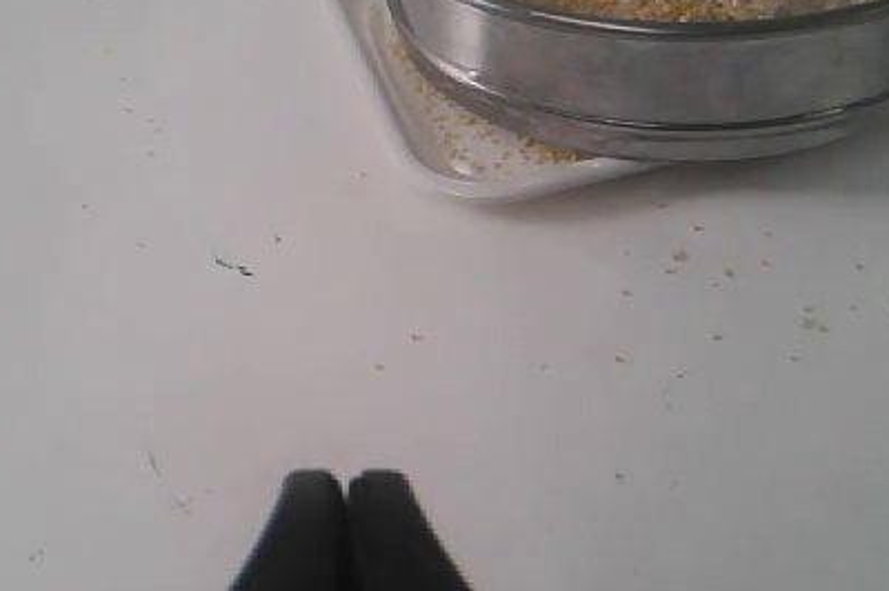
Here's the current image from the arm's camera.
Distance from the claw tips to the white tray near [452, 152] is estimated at 9.6 inches.
